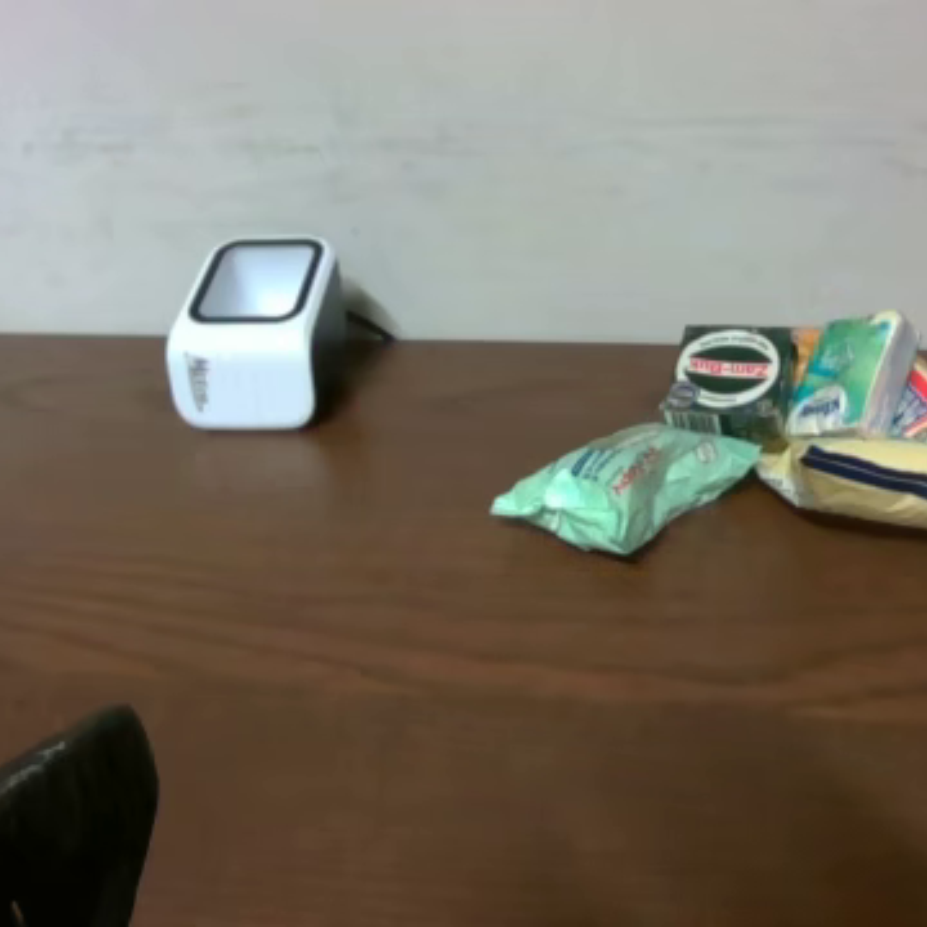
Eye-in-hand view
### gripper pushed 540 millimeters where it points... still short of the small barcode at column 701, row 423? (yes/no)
no

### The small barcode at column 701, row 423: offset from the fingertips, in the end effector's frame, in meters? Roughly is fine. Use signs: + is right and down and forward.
[+0.07, +0.09, +0.34]

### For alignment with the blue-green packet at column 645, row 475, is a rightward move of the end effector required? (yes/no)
yes

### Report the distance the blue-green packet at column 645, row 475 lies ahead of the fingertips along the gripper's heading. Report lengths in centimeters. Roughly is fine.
29

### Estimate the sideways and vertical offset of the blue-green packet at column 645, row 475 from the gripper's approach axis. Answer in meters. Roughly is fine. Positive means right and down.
[+0.04, +0.10]

